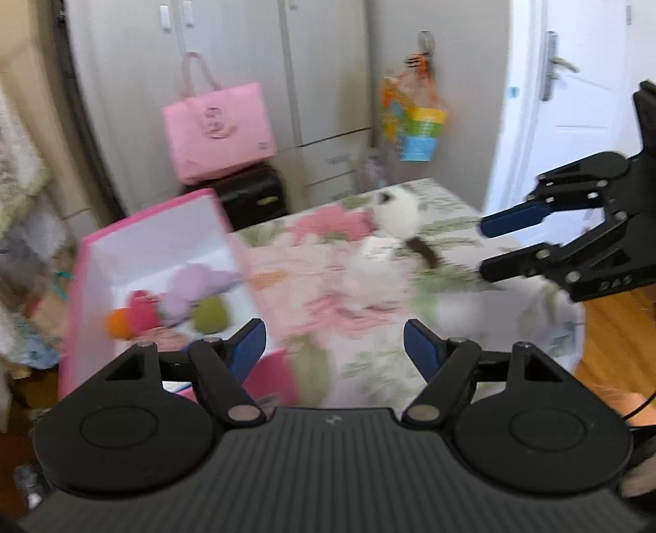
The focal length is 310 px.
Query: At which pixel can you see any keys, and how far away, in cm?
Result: No keys in this image
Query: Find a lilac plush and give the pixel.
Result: column 197, row 283
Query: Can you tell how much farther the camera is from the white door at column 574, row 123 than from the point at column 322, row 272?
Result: 31.9cm
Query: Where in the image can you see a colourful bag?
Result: column 414, row 119
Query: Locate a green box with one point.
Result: Not in the image
